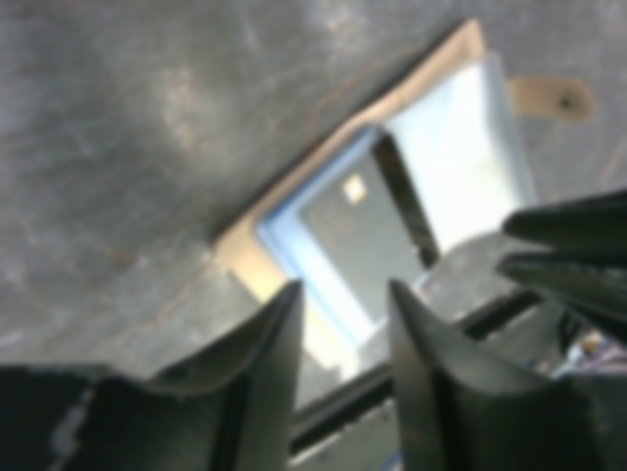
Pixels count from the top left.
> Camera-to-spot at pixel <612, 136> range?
31.9 cm
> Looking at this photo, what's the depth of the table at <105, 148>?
13.5 cm
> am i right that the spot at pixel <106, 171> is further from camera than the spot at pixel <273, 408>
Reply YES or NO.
YES
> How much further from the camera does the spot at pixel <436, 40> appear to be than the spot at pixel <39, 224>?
5.6 cm
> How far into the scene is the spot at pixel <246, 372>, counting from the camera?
7.4 cm
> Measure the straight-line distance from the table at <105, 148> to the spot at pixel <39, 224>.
2.9 cm
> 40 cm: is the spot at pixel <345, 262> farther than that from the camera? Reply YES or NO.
NO
